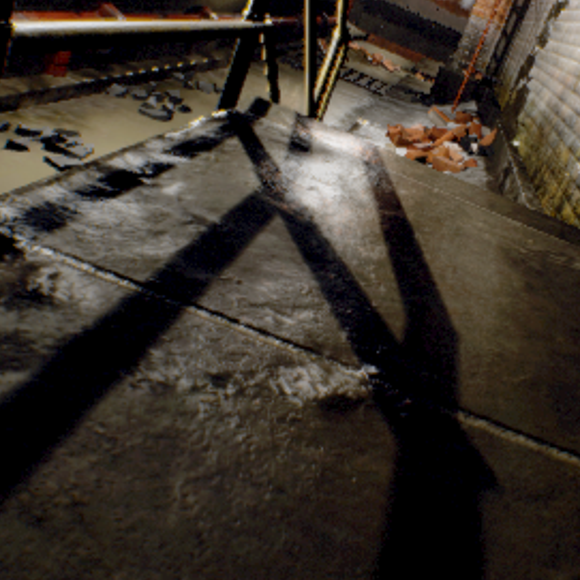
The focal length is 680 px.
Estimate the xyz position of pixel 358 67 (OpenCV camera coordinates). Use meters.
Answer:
(1.27, -4.09, 12.13)

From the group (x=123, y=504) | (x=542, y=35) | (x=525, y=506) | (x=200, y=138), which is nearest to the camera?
(x=123, y=504)

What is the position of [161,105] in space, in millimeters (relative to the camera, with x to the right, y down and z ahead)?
(-975, -1487, 5596)

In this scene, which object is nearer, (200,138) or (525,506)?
(525,506)

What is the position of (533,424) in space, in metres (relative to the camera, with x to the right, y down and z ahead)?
(0.38, 0.21, 1.04)

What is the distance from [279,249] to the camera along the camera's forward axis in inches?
52.3

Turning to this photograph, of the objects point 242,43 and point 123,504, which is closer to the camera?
point 123,504

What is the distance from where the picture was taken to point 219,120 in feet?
6.51

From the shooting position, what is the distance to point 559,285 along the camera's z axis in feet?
5.51

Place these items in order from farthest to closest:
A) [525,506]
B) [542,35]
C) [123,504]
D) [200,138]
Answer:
[542,35] → [200,138] → [525,506] → [123,504]

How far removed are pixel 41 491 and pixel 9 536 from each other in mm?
53

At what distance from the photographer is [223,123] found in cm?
198

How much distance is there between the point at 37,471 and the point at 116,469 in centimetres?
7

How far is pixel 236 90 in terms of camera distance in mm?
2161

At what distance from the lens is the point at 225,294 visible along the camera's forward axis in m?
1.11

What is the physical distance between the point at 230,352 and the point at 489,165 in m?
5.01

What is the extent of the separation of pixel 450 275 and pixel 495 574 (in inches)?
32.7

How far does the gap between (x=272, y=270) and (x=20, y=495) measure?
624 mm

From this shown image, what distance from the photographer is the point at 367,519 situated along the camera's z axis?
77 cm

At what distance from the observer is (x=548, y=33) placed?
5.85 metres

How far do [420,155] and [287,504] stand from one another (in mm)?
5177

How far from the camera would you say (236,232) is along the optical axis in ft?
4.38
